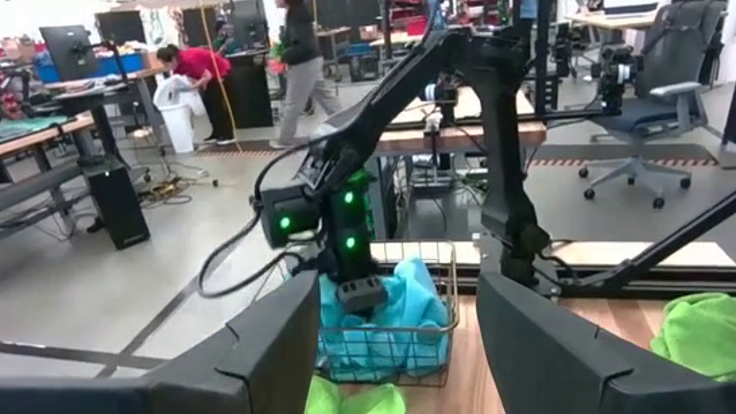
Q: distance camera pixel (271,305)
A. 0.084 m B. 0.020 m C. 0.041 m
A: A. 0.084 m
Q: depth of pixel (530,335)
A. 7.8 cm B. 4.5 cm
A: A. 7.8 cm
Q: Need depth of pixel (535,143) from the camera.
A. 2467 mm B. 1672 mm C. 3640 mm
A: B. 1672 mm
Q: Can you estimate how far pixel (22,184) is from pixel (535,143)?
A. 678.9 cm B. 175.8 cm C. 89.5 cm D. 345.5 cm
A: D. 345.5 cm
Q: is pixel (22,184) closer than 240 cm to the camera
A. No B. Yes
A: A. No
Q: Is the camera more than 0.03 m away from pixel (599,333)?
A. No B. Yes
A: B. Yes
